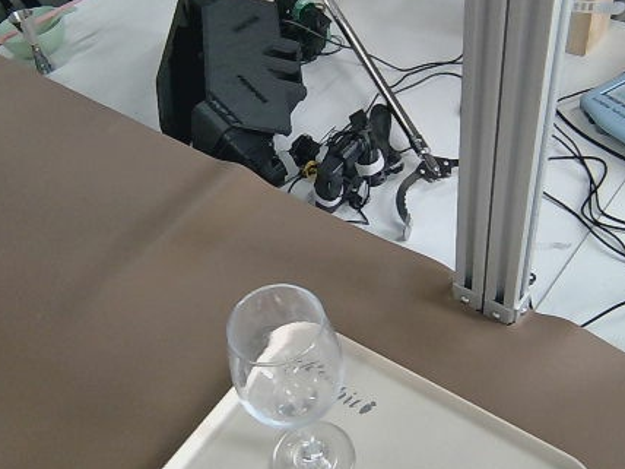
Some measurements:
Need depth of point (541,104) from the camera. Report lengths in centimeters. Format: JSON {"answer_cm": 45.5}
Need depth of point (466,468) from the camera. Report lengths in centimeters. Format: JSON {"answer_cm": 55.0}
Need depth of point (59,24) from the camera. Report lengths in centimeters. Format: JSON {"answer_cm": 131.3}
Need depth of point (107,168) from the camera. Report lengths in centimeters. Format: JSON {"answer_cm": 88.3}
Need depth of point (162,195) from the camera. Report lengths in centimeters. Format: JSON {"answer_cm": 83.3}
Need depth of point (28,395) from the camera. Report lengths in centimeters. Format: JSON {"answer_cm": 65.7}
